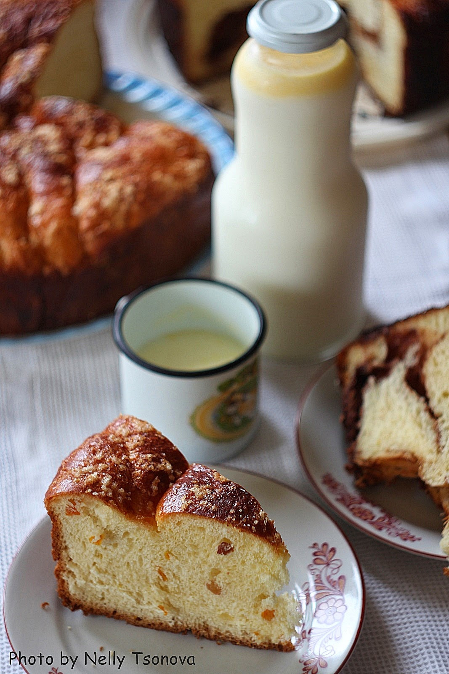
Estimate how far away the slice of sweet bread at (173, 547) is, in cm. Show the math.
Edge pixels: (52, 554), (290, 556)
Actual size: about 11.0 cm
Apparent size = sqrt((290 - 52)^2 + (556 - 554)^2) = 238 px
Focal length: about 1610 px
Distance from the camera = focal length * actual size / apparent size = 1610 * 11.0 / 238 = 74.4 cm
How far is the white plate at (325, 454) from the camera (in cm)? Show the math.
Edge pixels: (313, 379), (444, 560)
Actual size: about 11.2 cm
Apparent size = sqrt((444 - 313)^2 + (560 - 379)^2) = 223 px
Distance from the camera = focal length * actual size / apparent size = 1610 * 11.2 / 223 = 80.9 cm
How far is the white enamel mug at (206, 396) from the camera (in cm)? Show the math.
Edge pixels: (189, 278), (189, 462)
Actual size: about 9.6 cm
Apparent size = 462 - 278 = 184 px
Distance from the camera = focal length * actual size / apparent size = 1610 * 9.6 / 184 = 84.0 cm
